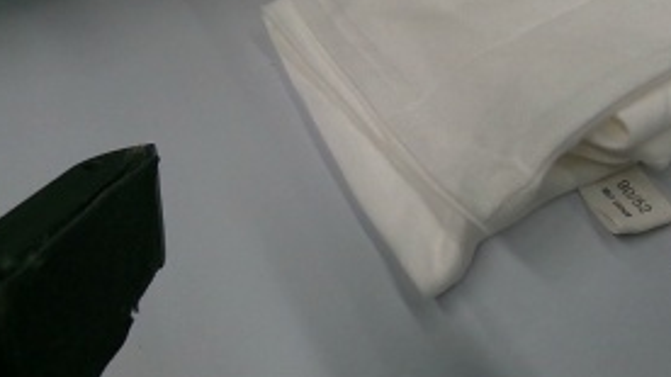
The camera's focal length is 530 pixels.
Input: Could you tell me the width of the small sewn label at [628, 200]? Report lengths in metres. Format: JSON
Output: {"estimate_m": 0.021}
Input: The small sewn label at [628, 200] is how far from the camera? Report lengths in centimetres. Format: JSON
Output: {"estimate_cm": 16.3}
